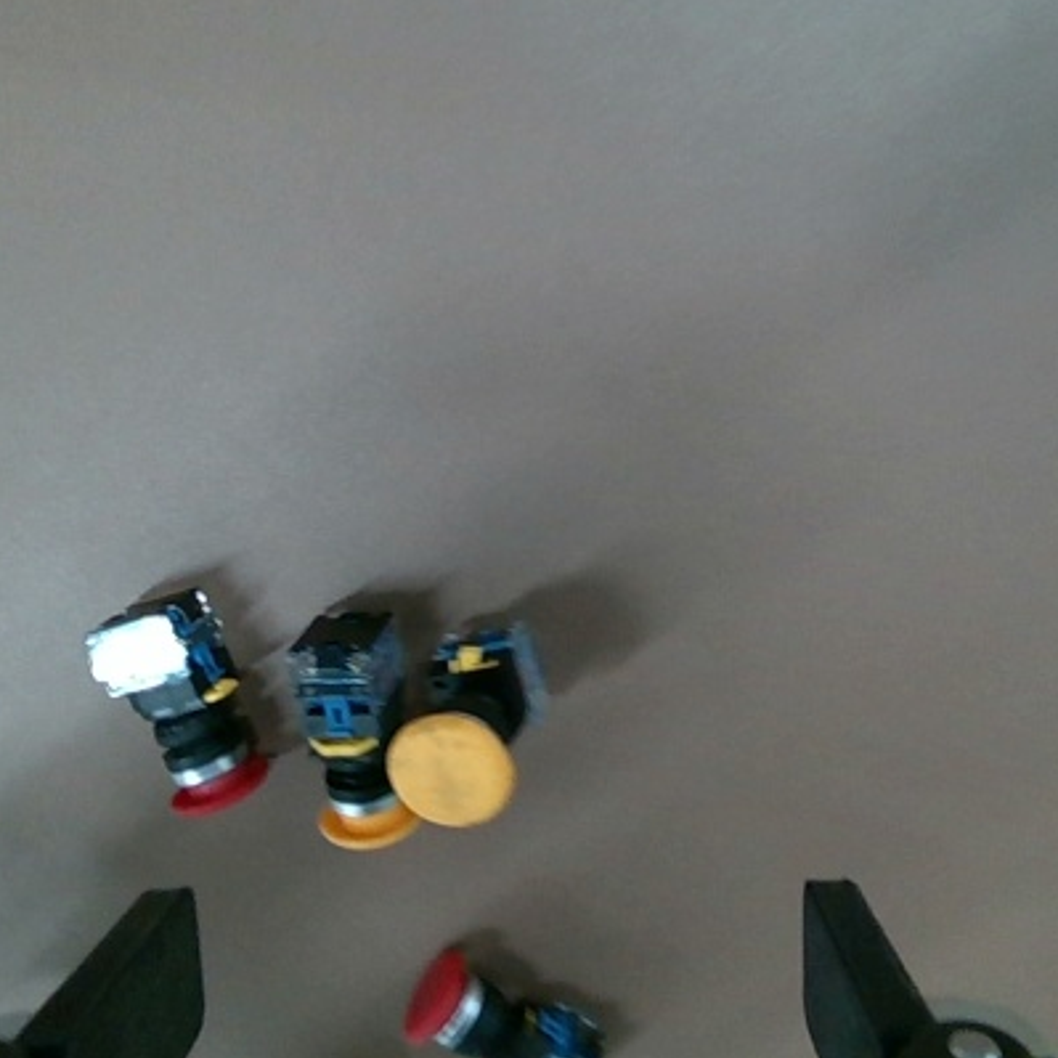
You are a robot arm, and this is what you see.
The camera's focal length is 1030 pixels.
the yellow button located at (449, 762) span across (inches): 1.6
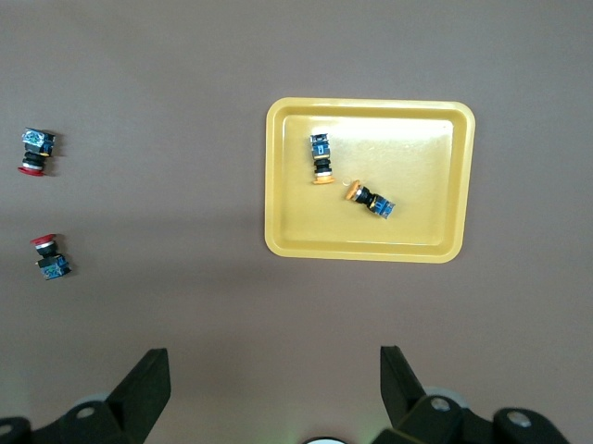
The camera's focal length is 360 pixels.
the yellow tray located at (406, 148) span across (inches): 13.1
